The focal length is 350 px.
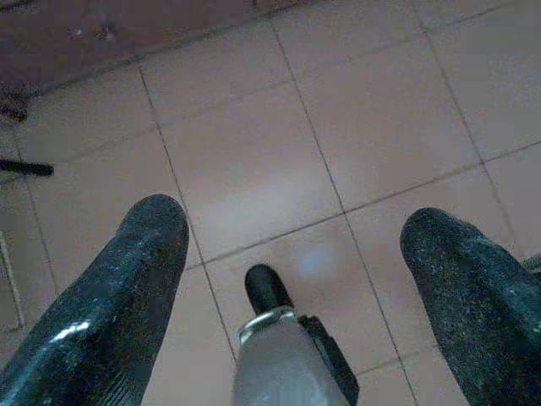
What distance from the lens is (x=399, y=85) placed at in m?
0.69

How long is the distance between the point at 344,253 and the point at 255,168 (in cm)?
23.7

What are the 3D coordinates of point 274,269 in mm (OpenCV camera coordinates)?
(1, 126, 655)

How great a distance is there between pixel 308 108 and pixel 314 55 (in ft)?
0.36

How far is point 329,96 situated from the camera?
0.69 m

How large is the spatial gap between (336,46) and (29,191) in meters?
0.69

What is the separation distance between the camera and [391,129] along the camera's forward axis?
0.68 m

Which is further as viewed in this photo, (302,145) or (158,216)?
(302,145)

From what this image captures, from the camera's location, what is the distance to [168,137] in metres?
0.69

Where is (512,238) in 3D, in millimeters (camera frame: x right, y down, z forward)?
(456, 67, 652)

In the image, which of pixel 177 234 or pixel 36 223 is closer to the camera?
pixel 177 234

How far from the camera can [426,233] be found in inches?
3.37

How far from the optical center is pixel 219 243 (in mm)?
663

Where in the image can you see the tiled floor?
[254,153]

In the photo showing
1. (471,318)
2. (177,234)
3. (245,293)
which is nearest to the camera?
(471,318)

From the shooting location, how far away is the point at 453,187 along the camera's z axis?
665mm

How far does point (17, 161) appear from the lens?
64.3 centimetres

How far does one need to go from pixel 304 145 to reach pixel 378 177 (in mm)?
156
